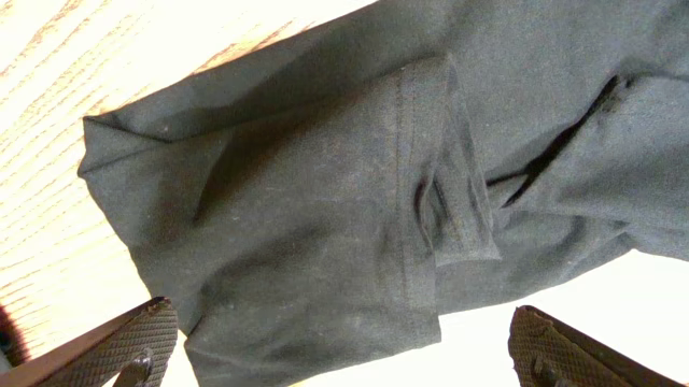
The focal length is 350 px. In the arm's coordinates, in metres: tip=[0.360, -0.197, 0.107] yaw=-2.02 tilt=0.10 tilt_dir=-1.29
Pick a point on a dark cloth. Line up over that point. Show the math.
Dark cloth: at (401, 225)
Spot straight below the gripper: (329, 182)
Error right in the image ≈ 0.040 m
Error up in the image ≈ -0.026 m
Image right, in the arm's axes = (cos(yaw), sin(yaw)) = (cos(-2.02), sin(-2.02)) = (-0.434, -0.901)
Image up, in the arm's axes = (-sin(yaw), cos(yaw)) = (0.901, -0.434)
Move = error right × image right + error up × image up = 0.040 × (-0.434, -0.901) + (-0.026) × (0.901, -0.434) = (-0.041, -0.025) m
Goal = tip + move = (0.360, -0.197) + (-0.041, -0.025) = (0.319, -0.222) m
Length of the move = √((-0.041)² + (-0.025)²) = 0.048 m
Lined up before the move (within 0.02 m)? 0.048 ≥ 0.02, so no
